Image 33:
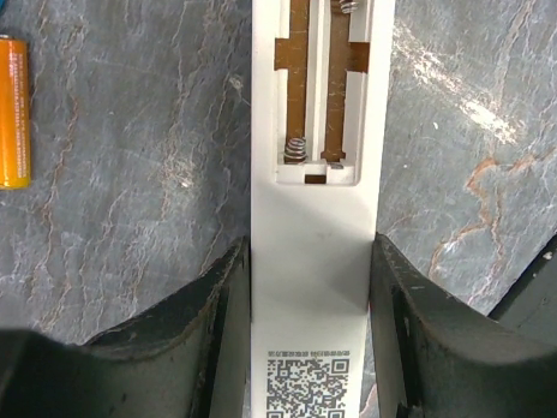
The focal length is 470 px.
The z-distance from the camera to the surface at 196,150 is 15.2 cm.
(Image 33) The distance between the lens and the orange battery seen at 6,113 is 13.8 cm.
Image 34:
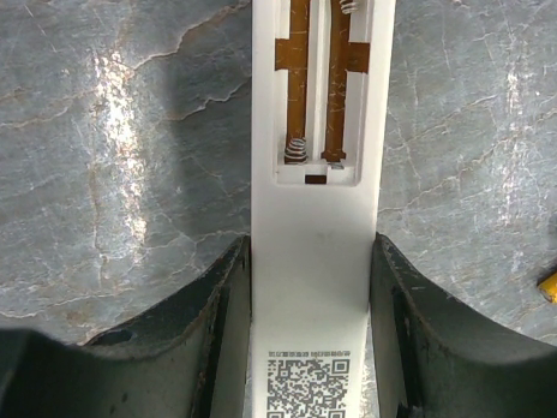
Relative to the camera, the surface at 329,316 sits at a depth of 14.0 cm.
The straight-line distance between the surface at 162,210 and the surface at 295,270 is 6.0 cm.
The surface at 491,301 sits 20.6 cm from the camera.
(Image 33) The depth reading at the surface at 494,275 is 16.8 cm.
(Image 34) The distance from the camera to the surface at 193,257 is 17.7 cm.
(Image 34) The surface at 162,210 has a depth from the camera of 16.9 cm.
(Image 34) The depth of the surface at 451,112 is 17.2 cm.
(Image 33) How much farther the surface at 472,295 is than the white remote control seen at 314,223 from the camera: 4.0 cm.
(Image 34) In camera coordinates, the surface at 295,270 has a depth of 13.4 cm.
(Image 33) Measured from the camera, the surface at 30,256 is 16.0 cm away.
